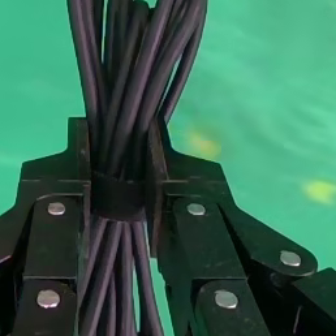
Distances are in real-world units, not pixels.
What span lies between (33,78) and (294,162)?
14.0 cm

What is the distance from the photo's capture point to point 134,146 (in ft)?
0.504

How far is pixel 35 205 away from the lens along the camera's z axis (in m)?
0.122

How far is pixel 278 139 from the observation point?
29.5 centimetres

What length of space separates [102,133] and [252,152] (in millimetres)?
154

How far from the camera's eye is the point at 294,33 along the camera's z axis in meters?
0.286

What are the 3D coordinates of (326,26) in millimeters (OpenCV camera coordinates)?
(76, -69, 285)

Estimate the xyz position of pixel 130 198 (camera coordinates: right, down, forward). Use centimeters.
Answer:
(-1.0, 0.8, 15.3)

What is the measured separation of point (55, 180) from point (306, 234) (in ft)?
0.650

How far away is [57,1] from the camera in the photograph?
0.282 metres

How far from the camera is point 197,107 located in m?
0.292

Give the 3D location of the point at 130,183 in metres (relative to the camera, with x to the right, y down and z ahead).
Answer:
(-0.010, 0.004, 0.153)

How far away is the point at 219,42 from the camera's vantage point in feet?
0.940

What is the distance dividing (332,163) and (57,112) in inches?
5.56

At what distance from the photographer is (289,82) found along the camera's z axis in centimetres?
29.0

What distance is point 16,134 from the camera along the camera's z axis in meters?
0.294

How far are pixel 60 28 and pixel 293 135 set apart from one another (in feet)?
0.427

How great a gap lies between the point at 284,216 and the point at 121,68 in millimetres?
175
